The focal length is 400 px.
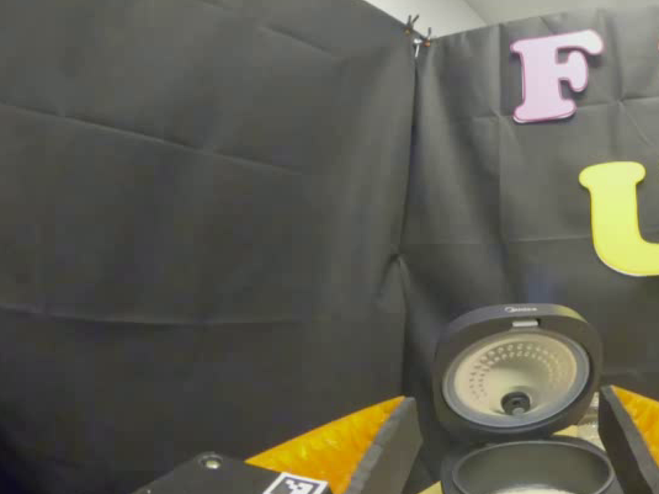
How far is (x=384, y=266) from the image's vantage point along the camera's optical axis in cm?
118.2

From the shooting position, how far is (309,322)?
40.06 inches

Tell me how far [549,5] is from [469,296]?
310.0cm

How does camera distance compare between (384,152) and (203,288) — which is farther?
(384,152)

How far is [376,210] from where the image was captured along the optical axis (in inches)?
46.48

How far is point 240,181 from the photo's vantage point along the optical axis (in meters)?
0.942

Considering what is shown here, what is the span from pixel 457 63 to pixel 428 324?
1.003 meters

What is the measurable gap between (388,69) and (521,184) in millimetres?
687

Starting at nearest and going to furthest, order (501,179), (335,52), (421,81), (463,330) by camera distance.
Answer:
(463,330) < (501,179) < (335,52) < (421,81)

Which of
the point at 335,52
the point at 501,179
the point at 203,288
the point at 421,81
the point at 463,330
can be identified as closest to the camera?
the point at 463,330

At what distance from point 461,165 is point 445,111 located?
24.6 cm

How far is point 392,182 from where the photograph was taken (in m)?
1.228

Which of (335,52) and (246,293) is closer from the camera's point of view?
(246,293)

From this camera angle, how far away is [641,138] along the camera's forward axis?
2.363 feet

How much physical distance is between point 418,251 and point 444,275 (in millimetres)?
120

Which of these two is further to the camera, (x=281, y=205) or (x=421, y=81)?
(x=421, y=81)

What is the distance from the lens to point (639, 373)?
686 mm

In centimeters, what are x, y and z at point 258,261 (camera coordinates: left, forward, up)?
(17.8, 95.7, -4.3)

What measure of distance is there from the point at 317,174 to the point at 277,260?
0.286 metres

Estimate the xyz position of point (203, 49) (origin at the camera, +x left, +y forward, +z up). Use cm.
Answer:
(37.9, 86.8, 51.8)

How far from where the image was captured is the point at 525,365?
48.7 cm

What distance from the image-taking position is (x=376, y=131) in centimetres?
120.7

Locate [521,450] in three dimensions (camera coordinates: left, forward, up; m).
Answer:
(-0.228, 0.450, -0.341)
